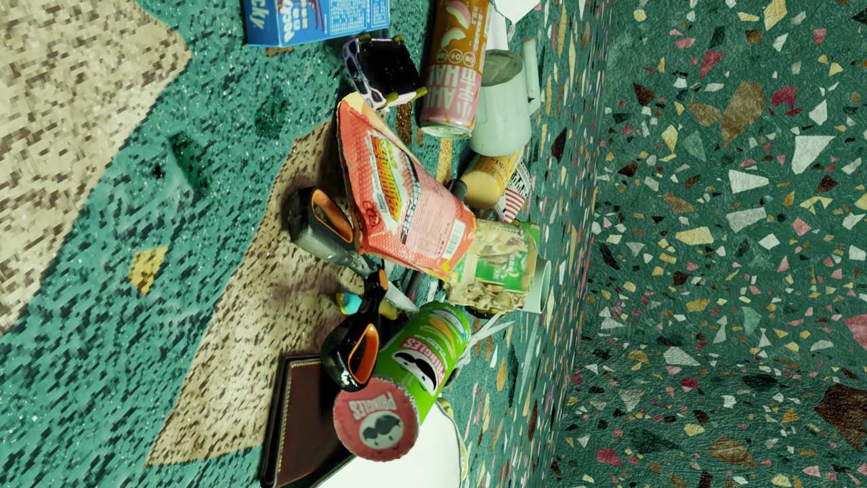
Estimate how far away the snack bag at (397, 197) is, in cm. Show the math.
Edges: (336, 110), (468, 248)
Actual span across the line of sight ≈ 17.0 cm
Apparent span = √((468 − 336)² + (248 − 110)²) = 191 px
Focal length ≈ 620 px
Depth = focal length × actual span / apparent span = 620 × 17.0 / 191 = 55.2 cm
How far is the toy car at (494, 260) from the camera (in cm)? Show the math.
Edges: (504, 223), (487, 313)
Actual span across the line of sight ≈ 13.3 cm
Apparent span = √((504 − 487)² + (313 − 223)²) = 92 px
Depth = focal length × actual span / apparent span = 620 × 13.3 / 92 = 89.6 cm
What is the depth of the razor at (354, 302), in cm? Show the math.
Edges: (336, 303), (399, 310)
Actual span across the line of sight ≈ 5.7 cm
Apparent span = √((399 − 336)² + (310 − 303)²) = 63 px
Depth = focal length × actual span / apparent span = 620 × 5.7 / 63 = 56.1 cm
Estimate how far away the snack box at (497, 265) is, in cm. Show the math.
Edges: (445, 280), (532, 280)
Actual span across the line of sight ≈ 11.6 cm
Apparent span = 532 − 445 = 87 px
Depth = focal length × actual span / apparent span = 620 × 11.6 / 87 = 82.7 cm
